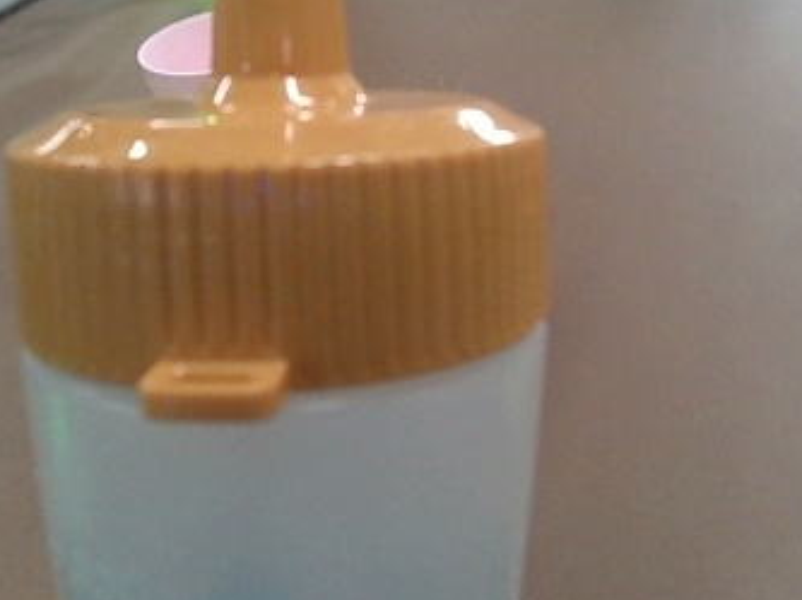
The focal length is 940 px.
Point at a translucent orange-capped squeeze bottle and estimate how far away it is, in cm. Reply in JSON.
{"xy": [285, 275], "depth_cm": 7.3}
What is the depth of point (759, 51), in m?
0.617
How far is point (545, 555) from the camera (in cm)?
32.2
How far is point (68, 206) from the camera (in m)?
0.077
